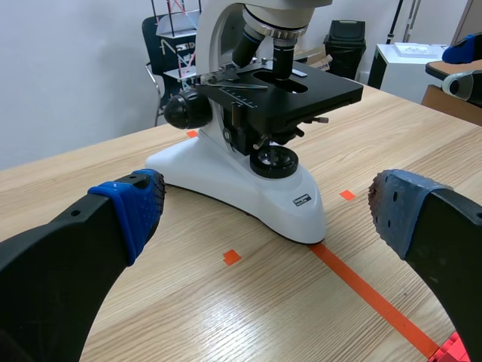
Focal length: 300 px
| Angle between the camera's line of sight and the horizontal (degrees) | 38 degrees |
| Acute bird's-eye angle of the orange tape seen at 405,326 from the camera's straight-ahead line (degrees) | 33 degrees |
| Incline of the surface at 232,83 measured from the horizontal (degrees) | 3 degrees |
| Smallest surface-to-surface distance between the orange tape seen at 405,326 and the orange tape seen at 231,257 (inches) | 4 in |
